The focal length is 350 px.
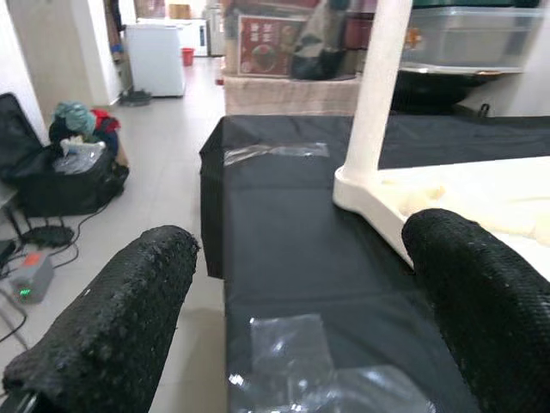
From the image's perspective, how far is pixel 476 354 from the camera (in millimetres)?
70

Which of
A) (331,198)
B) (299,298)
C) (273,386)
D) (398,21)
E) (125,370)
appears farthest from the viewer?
(331,198)

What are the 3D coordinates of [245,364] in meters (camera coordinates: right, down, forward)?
(-0.021, 0.109, 0.238)

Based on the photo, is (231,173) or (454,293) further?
(231,173)

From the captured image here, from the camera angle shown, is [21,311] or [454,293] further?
[21,311]

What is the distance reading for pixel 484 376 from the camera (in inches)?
2.68

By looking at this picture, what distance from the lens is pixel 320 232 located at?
0.370 metres

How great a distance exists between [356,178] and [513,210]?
166 millimetres

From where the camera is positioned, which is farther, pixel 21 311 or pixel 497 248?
pixel 21 311

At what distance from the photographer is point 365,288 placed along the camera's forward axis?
300 mm

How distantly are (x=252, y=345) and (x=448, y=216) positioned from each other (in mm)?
195

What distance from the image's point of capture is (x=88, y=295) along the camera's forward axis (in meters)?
0.067

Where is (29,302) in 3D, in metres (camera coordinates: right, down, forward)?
(-0.822, 0.331, 1.168)

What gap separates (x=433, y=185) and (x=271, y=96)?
2.804ft

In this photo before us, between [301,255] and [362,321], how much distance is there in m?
0.089

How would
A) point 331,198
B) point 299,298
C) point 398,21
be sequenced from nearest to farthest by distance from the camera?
point 299,298
point 398,21
point 331,198

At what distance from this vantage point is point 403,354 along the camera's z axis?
9.62 inches

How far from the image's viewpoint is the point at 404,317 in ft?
0.894

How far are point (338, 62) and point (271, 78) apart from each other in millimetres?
231

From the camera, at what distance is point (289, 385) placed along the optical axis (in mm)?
224

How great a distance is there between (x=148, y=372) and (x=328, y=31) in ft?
3.953

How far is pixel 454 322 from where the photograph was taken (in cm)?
7.8

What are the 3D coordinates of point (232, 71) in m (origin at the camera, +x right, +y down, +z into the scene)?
(-0.143, -0.432, 1.151)
